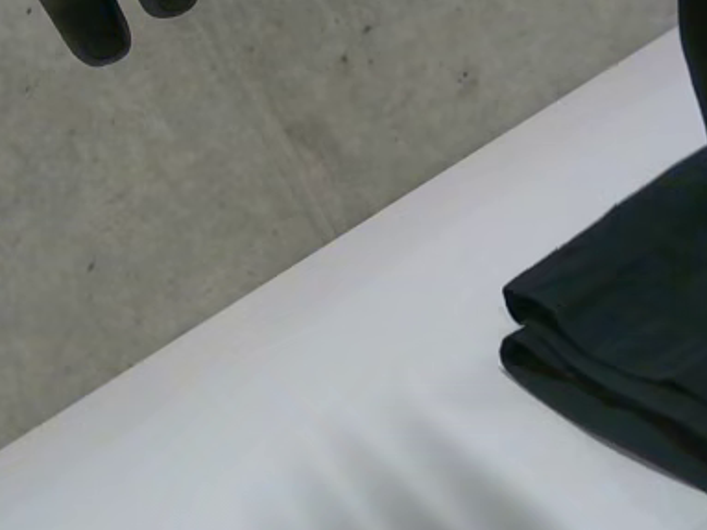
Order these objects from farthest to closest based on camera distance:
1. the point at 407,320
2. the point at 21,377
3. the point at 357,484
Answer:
the point at 21,377
the point at 407,320
the point at 357,484

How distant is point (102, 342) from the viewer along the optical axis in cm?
67.9

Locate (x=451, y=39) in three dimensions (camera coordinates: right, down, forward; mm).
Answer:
(103, -237, 745)

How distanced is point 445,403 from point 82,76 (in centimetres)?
44.0

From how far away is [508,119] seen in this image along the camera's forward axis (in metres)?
0.78

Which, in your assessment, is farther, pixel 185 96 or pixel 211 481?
pixel 185 96

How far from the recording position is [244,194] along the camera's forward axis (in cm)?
70.1

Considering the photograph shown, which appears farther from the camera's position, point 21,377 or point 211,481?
point 21,377

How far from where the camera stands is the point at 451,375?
44.2 centimetres

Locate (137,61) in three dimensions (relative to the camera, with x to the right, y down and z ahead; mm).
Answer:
(-195, -184, 653)

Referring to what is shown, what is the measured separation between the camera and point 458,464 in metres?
0.38

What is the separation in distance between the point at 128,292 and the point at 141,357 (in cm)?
6.2

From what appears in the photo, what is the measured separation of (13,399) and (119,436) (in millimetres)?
148

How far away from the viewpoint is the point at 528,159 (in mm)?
674

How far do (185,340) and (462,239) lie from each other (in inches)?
10.93

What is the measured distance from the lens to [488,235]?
0.57 meters

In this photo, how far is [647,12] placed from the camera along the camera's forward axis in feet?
2.68

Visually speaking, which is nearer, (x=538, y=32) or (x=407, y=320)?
(x=407, y=320)

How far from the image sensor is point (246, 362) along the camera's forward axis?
58.5 centimetres

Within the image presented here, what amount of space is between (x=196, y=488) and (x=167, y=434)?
84 mm

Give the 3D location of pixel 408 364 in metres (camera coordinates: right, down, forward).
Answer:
(0.036, 0.065, 0.476)

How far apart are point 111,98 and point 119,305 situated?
188 millimetres

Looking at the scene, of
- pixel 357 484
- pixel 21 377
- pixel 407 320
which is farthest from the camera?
pixel 21 377
